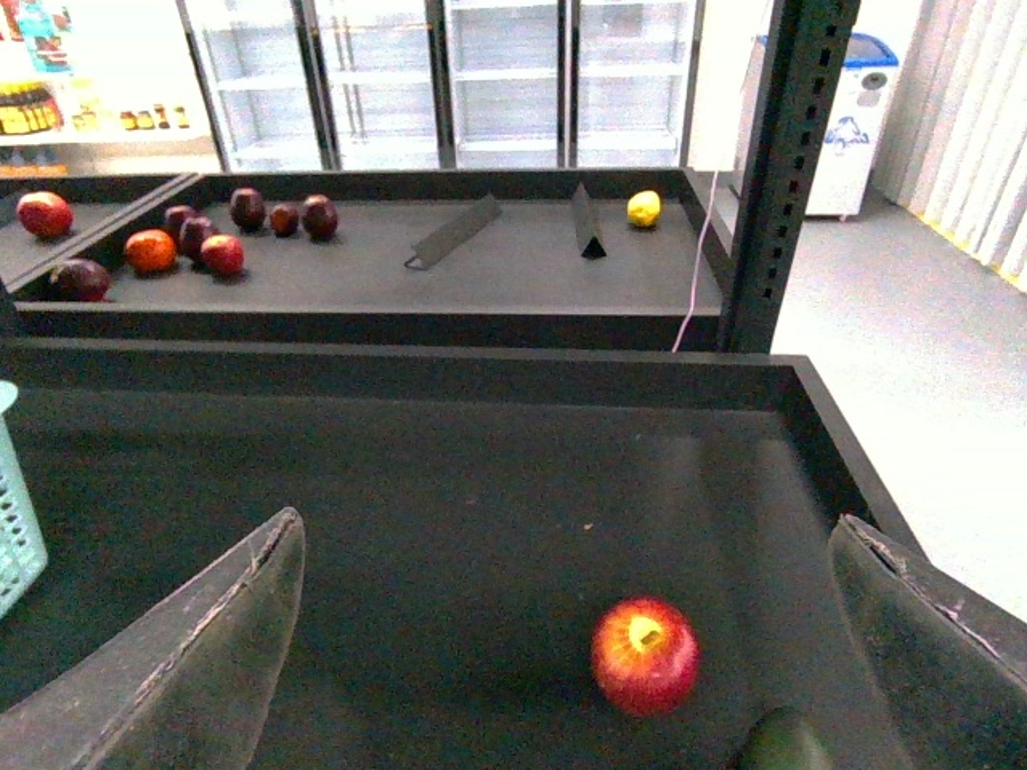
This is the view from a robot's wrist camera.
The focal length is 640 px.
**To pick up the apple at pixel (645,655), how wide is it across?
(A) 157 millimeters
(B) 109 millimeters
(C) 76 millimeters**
C

